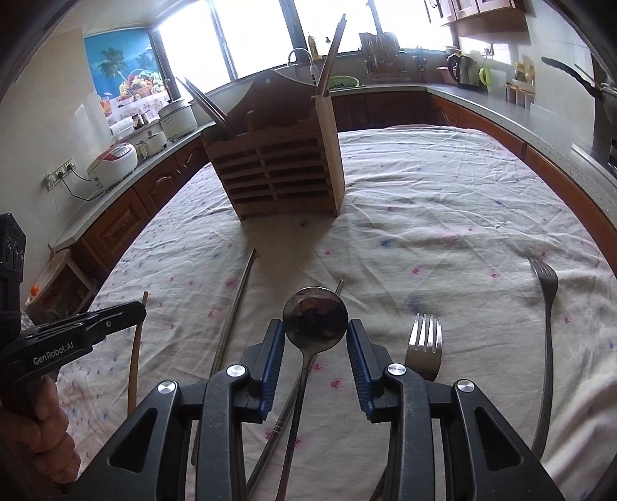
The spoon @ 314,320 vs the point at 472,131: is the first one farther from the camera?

No.

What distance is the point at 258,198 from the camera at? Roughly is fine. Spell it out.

Two hundred eighty-seven millimetres.

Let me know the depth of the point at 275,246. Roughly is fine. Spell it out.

Two hundred fifty-nine millimetres.

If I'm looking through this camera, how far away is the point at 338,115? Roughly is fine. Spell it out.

One thousand one hundred sixty-seven millimetres.

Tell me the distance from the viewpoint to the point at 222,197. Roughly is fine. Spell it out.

Three hundred ninety-eight millimetres.

